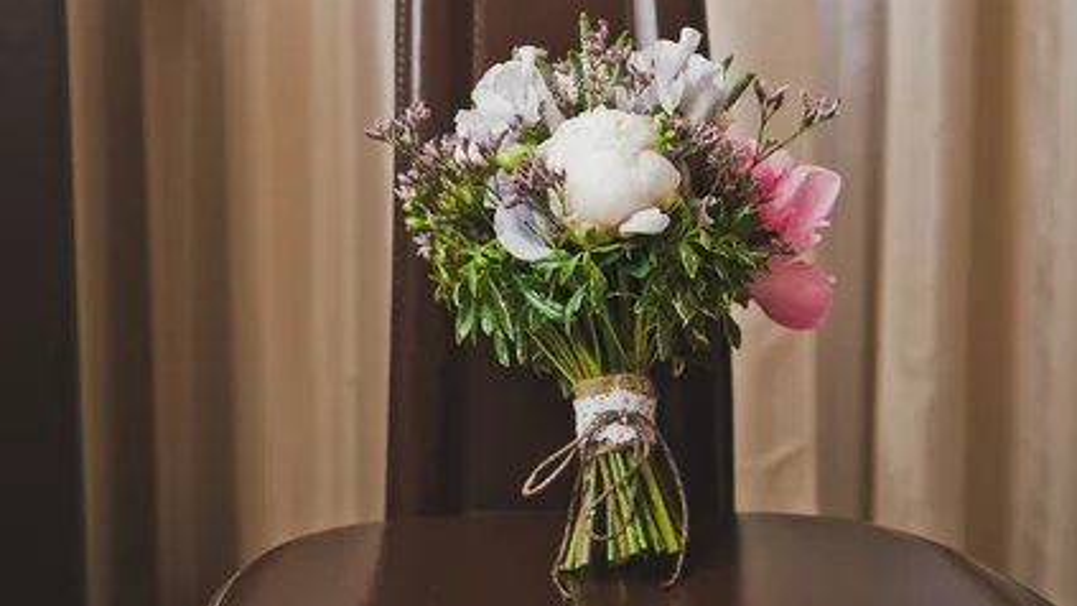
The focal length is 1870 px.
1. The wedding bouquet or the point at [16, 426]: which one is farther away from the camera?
point at [16, 426]
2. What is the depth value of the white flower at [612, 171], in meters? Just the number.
0.897
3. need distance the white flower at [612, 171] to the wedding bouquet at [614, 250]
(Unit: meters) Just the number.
0.047
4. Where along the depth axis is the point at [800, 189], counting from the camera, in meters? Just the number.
0.965
